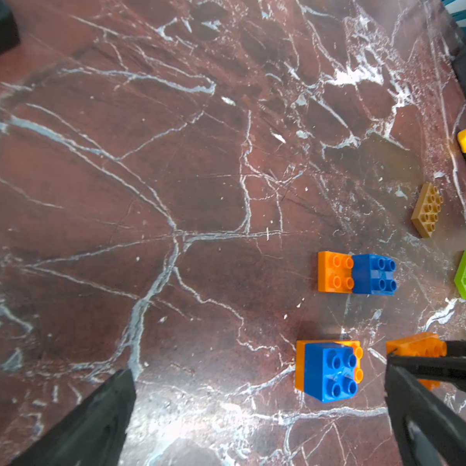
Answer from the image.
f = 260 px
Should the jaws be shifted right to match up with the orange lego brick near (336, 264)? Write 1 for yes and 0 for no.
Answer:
1
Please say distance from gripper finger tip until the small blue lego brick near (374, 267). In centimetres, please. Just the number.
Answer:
15.8
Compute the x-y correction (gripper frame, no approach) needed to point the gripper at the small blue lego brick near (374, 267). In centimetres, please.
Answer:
9.8 right; 3.5 down
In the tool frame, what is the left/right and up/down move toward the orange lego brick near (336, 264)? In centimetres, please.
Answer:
6.5 right; 3.3 down
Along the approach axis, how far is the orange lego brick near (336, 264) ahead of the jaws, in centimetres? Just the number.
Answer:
12.2
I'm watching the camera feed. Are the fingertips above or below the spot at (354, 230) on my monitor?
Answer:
below
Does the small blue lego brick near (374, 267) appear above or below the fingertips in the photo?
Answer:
above
